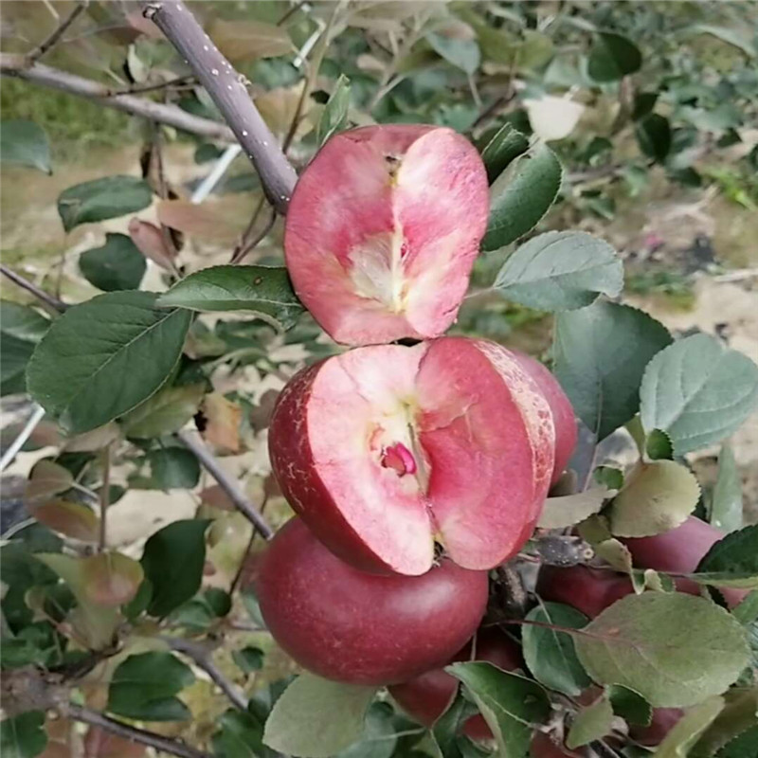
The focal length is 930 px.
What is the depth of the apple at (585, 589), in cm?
36.6
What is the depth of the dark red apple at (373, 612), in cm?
33.4
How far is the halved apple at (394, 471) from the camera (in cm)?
29.4
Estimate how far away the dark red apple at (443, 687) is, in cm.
37.2
